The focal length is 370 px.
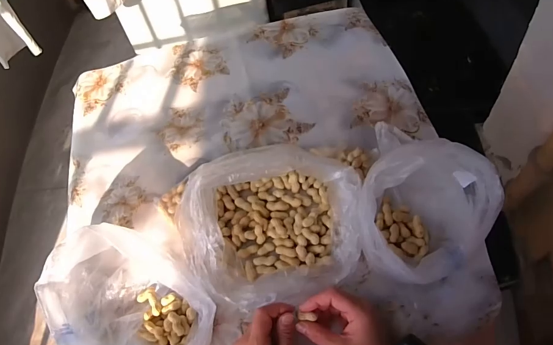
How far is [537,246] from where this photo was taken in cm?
69.8

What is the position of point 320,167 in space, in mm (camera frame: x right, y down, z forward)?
(49, -5, 416)

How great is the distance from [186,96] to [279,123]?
0.581 feet

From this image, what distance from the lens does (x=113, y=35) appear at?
1623 mm

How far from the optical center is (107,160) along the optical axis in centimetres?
57.3

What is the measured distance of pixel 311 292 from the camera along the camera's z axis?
0.425m

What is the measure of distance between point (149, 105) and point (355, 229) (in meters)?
0.420

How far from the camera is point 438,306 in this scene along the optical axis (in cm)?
42.5

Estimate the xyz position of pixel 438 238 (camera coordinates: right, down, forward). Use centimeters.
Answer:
(22.2, 8.9, 47.0)

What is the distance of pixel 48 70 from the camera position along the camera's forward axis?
147.0 centimetres

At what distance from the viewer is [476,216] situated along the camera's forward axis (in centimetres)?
45.6

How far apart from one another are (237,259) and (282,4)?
1.110m

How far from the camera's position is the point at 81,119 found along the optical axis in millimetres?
633

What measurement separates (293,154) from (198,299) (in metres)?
0.204

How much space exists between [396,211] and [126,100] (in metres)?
0.501

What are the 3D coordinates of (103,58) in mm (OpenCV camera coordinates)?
(-789, -534, 1538)

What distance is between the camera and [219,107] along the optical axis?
61.4 cm
